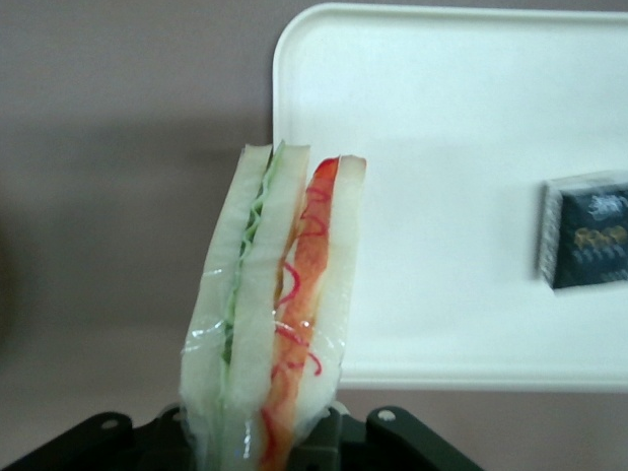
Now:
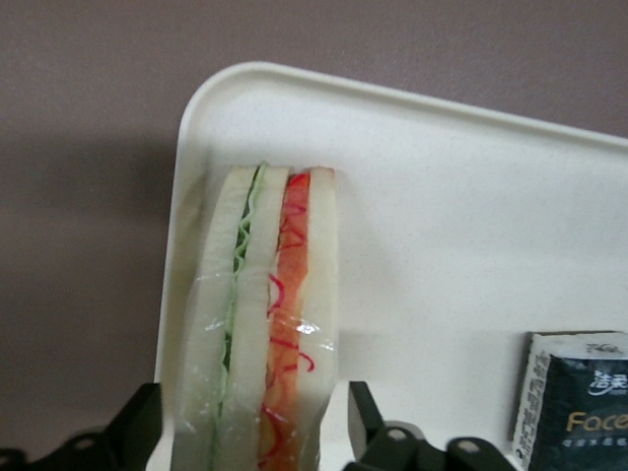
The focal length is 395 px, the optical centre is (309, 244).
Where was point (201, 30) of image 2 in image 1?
out of view
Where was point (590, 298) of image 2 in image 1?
[591, 147]
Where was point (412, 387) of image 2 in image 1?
[458, 234]
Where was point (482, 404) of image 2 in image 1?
[512, 241]
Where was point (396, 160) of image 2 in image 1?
[430, 63]
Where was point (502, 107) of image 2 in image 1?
[509, 5]
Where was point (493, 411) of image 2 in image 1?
[521, 245]
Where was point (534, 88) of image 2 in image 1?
out of view
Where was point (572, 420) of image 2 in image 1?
[578, 235]
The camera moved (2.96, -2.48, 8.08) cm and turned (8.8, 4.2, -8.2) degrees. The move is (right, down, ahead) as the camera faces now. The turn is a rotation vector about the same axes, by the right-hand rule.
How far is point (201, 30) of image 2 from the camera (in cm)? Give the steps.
In image 1: out of view, so can't triangulate
Estimated depth ~ 17.0 cm
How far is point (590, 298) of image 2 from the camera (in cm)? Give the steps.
In image 1: (591, 147)
Lens distortion: small
Corrected for the turn = (591, 147) rotated by (-8.8, -4.2, 8.2) degrees = (551, 249)
Parallax in y = 249 - 298 = -49 px
Pixels from centre = 249 - 244 = 5 px
Depth = (focal length * move down - pixels from centre * move ahead) / parallax = (395 * (-2.48) - 5 * 8.08) / (-49) = (-979.6 - 40.4) / (-49) = -1020 / (-49) = 20.8 cm
